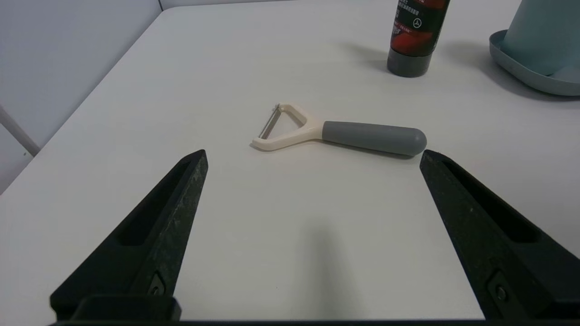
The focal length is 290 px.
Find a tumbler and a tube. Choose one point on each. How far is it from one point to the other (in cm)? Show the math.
Tumbler: pixel (543, 38), depth ≈ 28.9 cm
Tube: pixel (418, 35), depth ≈ 29.5 cm
Offset across the image ≈ 12.3 cm
Depth offset = 29.5 - 28.9 = 0.6 cm
Straight-line distance = √(offset across the image² + depth offset²) = √(12.3² + 0.6²) = 12.3 cm
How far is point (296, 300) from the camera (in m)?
0.17
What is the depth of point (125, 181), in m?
0.24
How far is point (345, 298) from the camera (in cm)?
16.6
